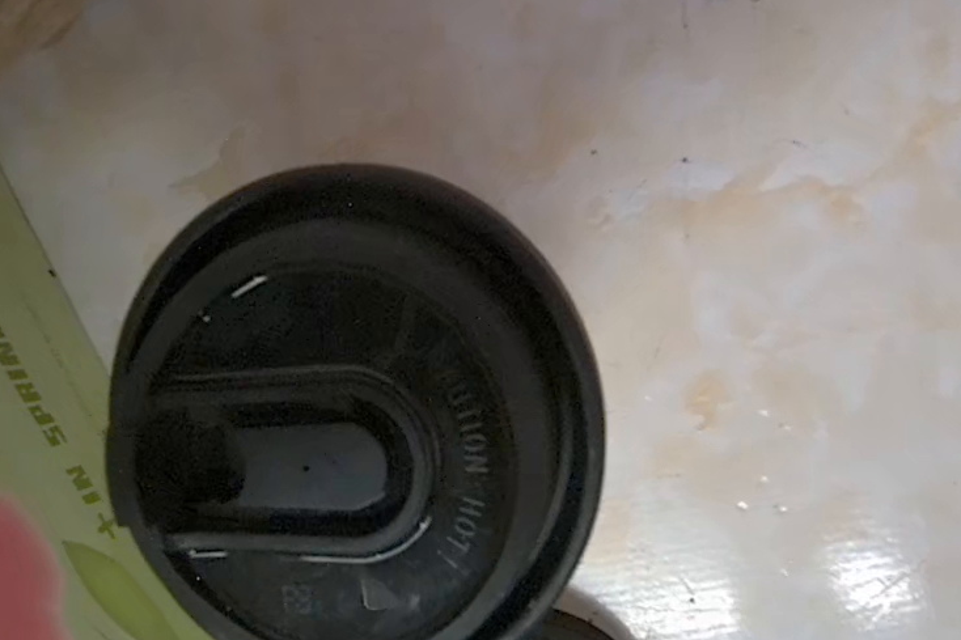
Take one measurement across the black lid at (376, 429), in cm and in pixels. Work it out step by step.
True span ≈ 8.0 cm
Opposite edges: (110, 408), (601, 447)
Span in the image = √((601 − 110)² + (447 − 408)²) = 493 px
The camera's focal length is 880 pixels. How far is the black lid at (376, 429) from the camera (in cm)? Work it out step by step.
Distance = focal length × true span ÷ span in the image = 880 × 8.0 ÷ 493 = 14.3 cm
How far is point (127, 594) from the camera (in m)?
0.241
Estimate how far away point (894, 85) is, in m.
0.228
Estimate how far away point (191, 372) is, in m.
0.143
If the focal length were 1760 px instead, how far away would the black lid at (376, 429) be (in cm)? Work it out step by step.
Distance = focal length × true span ÷ span in the image = 1760 × 8.0 ÷ 493 = 28.6 cm
